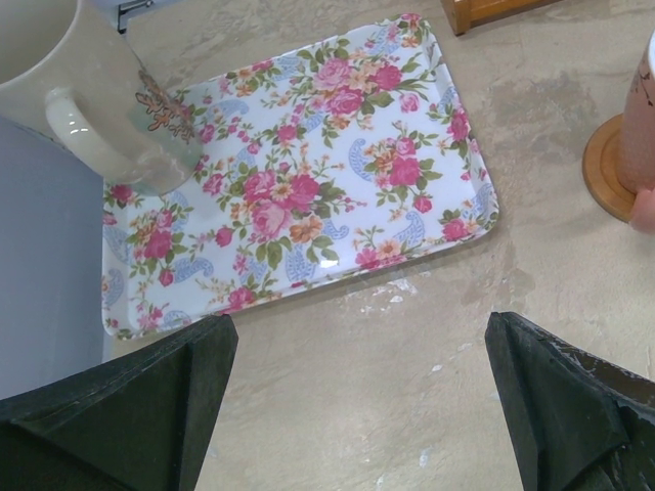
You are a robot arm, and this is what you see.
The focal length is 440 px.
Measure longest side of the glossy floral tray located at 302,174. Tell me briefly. Maybe 0.297m.
